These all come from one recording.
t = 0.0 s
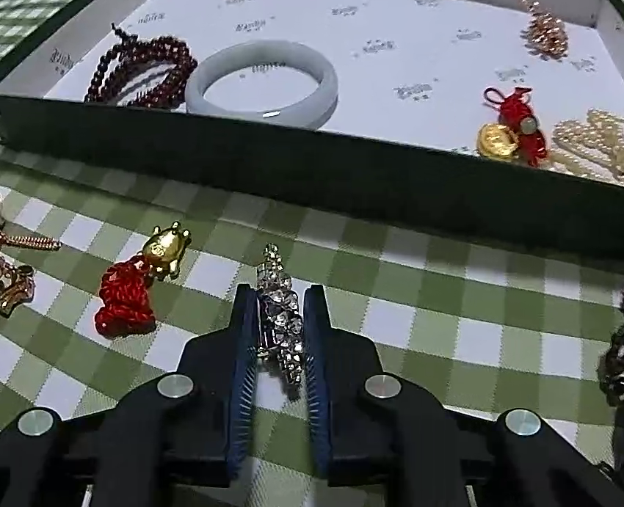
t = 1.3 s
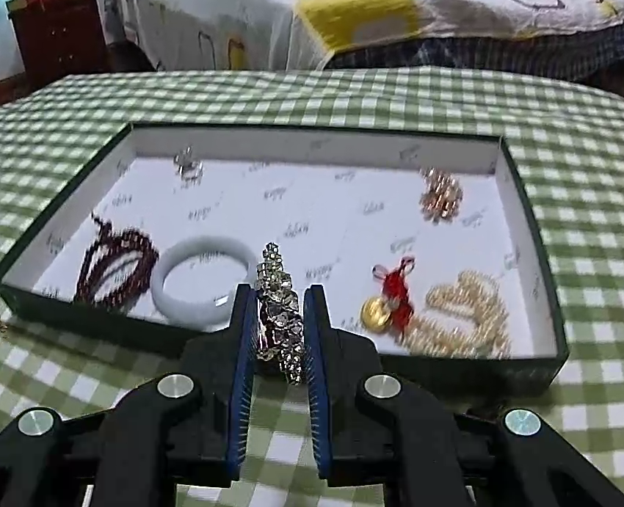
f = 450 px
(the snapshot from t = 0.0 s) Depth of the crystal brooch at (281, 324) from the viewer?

12.2 centimetres

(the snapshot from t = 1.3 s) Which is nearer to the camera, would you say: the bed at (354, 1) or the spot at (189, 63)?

the bed at (354, 1)

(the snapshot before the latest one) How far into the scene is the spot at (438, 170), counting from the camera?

12.9 centimetres

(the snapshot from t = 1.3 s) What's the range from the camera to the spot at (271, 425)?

21.2 centimetres

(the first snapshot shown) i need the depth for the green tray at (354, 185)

14.5 centimetres

